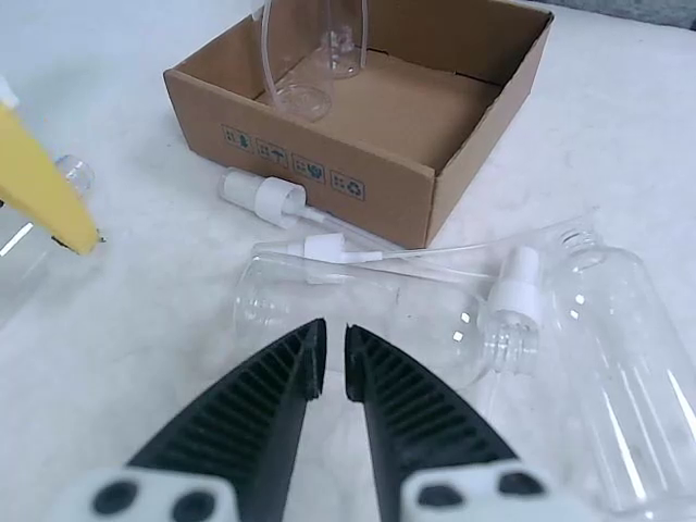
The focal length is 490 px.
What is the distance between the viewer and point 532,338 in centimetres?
21.5

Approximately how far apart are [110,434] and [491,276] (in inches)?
7.01

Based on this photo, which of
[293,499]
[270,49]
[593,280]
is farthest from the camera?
[270,49]

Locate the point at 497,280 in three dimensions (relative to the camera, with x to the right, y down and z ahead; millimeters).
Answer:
(66, 9, 233)

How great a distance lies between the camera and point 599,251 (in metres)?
0.239

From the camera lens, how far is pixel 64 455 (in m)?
0.192

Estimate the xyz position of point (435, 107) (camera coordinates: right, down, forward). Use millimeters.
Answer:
(48, -97, 309)

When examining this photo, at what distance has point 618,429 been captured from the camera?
192mm

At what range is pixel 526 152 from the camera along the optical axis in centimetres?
28.7

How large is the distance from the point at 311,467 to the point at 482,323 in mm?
95

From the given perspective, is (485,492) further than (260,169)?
No

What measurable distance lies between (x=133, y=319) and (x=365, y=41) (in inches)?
8.85

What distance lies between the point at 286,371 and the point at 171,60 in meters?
0.313

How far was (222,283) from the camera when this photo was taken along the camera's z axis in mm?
237

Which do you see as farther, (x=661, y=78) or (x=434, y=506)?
(x=661, y=78)

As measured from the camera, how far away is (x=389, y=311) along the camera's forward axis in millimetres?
225

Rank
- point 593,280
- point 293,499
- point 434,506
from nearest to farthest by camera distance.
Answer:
1. point 434,506
2. point 293,499
3. point 593,280

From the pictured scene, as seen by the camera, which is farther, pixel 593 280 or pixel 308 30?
pixel 308 30

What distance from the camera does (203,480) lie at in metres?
0.073

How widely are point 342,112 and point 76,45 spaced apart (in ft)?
0.725

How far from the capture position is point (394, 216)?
0.231 m

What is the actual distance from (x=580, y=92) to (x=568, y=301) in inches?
6.59

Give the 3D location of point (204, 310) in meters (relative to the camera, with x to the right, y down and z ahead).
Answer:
(-0.072, 0.023, 0.229)
